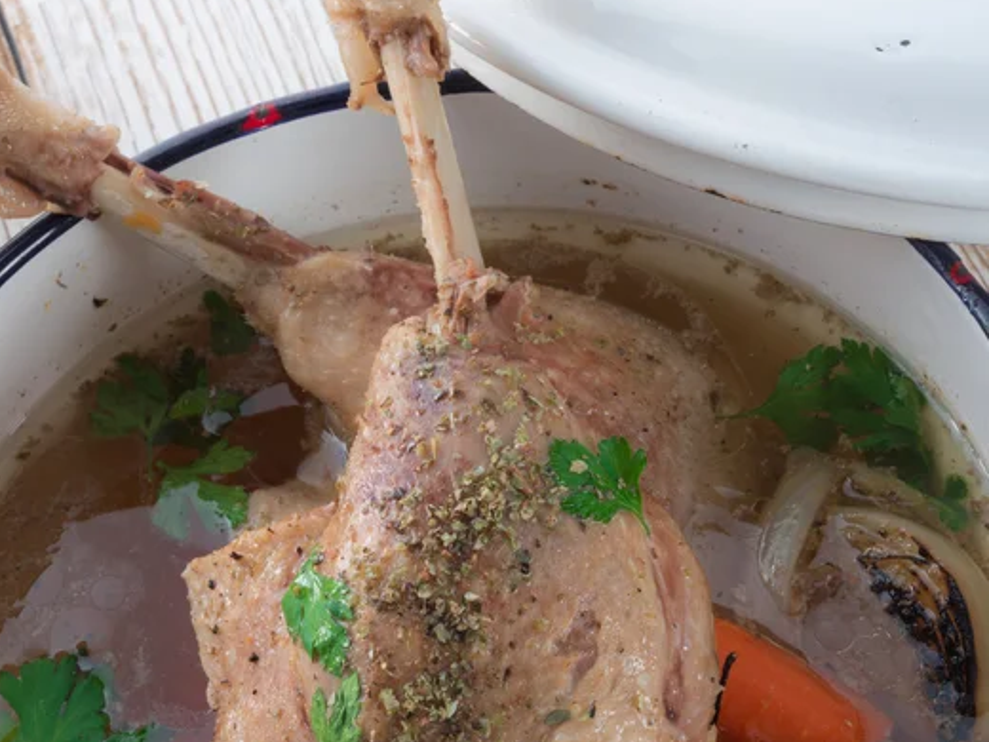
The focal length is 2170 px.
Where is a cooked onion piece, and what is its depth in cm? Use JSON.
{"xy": [794, 522], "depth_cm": 45.0}
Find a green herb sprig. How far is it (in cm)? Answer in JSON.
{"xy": [862, 417], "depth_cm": 45.3}
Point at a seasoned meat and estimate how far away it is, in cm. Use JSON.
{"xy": [466, 672], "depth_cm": 38.7}
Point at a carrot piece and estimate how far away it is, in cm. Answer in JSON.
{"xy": [792, 708], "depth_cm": 43.0}
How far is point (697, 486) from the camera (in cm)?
44.5
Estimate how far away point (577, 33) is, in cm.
39.5
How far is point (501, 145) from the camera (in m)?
0.470
